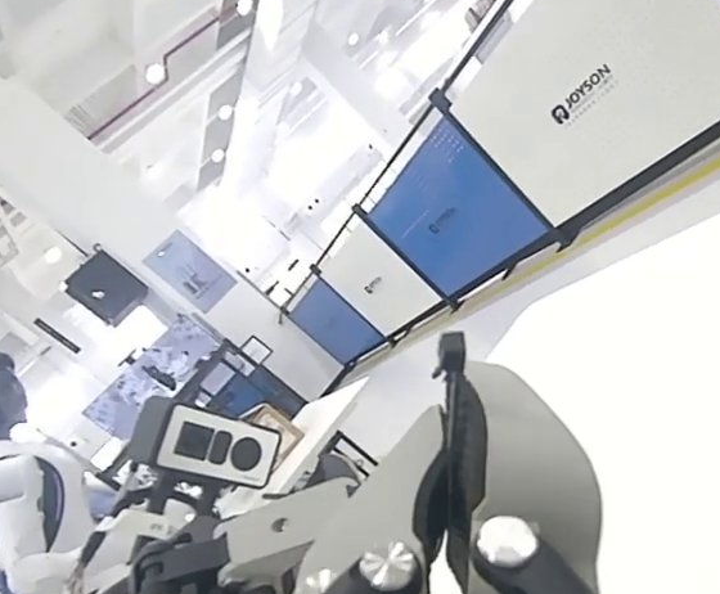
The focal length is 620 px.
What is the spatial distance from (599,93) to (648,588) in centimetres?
280.1

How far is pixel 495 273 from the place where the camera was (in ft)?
12.687

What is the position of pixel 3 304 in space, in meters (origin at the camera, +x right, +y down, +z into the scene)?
(-4.015, 0.203, 7.636)

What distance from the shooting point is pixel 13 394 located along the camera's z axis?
1.804 metres

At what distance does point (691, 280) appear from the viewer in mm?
479

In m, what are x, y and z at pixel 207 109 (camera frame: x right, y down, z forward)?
(-1.667, -2.134, 7.987)

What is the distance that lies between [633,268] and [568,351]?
127mm

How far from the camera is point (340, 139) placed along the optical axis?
25.939 ft

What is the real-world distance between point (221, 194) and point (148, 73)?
4.646 ft

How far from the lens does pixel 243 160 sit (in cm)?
791.8

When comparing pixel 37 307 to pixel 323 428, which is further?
pixel 37 307

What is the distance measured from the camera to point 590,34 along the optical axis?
2531 mm

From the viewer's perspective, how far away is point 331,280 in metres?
5.032

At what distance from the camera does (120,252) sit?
18.825 feet

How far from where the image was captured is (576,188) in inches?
121.63

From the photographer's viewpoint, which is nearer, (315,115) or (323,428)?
(323,428)

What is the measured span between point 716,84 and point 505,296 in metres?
1.548

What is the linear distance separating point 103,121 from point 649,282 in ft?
26.004

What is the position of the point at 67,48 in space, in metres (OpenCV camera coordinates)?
(-2.773, -2.354, 6.993)

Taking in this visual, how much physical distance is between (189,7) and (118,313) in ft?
11.771
